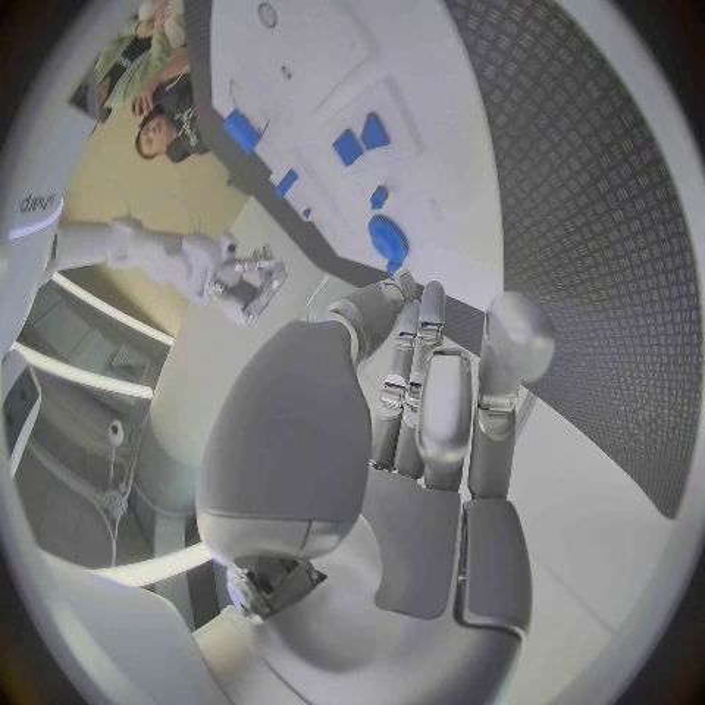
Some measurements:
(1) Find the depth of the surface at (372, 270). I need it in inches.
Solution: 16
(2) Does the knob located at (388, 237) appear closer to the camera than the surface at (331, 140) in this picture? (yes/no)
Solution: no
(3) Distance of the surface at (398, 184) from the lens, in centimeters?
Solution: 16
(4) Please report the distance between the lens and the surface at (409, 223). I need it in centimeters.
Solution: 20
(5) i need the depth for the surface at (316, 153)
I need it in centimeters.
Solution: 19
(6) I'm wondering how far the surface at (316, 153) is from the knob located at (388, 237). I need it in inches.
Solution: 5
